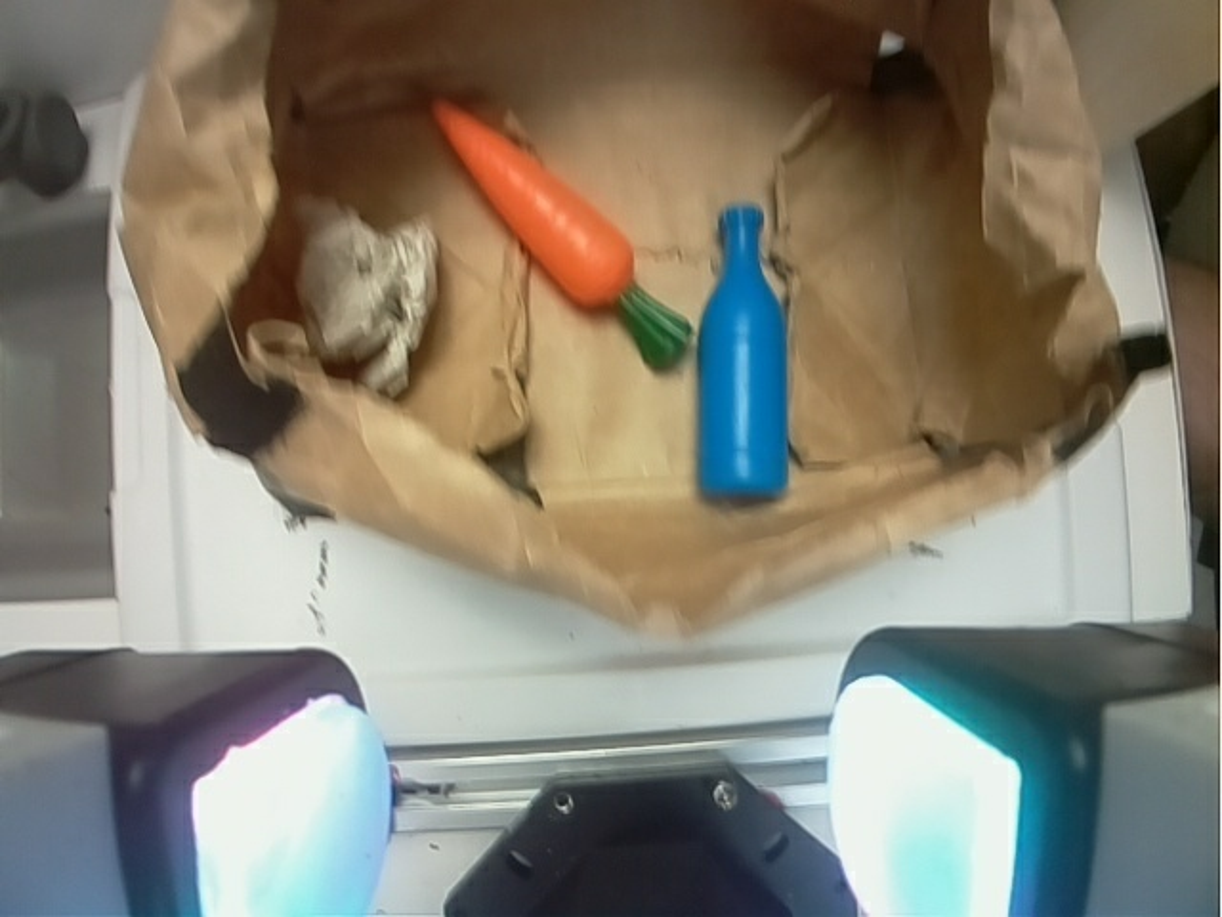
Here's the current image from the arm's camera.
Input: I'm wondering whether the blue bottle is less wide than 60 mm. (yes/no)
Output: Yes
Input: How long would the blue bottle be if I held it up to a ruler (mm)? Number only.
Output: 109
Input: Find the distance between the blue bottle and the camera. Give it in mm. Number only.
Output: 224
